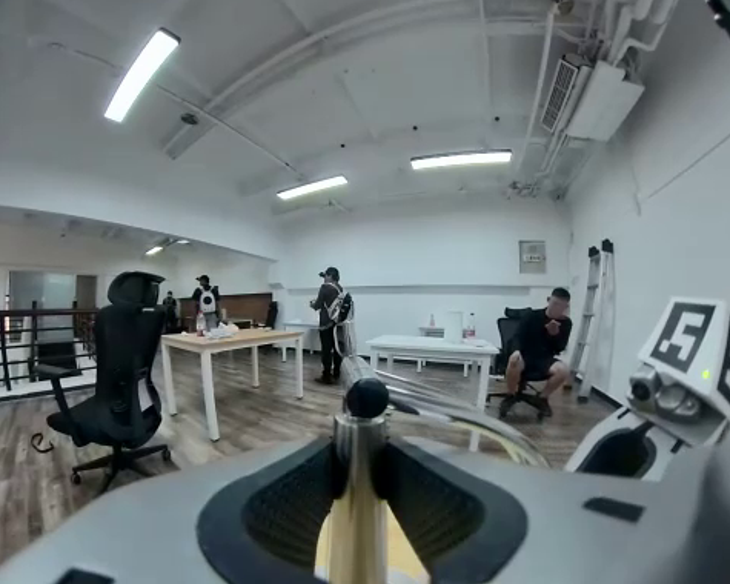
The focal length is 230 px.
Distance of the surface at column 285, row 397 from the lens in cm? 232
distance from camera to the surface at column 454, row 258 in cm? 391
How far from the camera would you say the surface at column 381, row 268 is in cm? 436
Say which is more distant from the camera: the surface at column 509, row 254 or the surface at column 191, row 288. surface at column 191, row 288
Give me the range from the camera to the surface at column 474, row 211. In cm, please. 384
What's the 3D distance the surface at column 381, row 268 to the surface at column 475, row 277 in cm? 168
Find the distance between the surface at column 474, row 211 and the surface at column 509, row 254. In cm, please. 96
